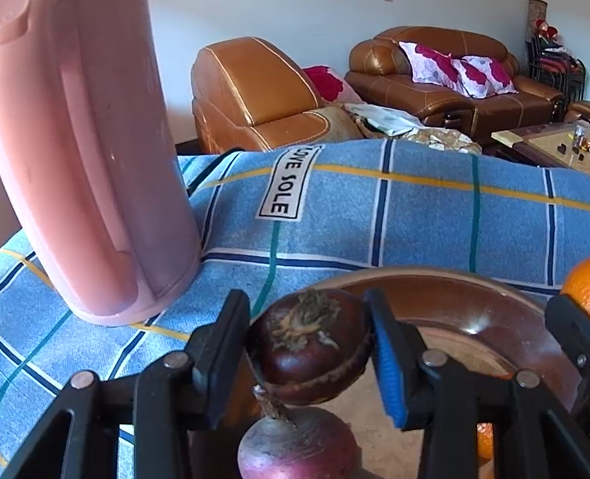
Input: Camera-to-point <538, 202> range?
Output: 0.220 m.
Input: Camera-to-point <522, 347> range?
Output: 0.162 m.
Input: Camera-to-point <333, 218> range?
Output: 0.245 m.
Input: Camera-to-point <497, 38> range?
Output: 2.579 m.
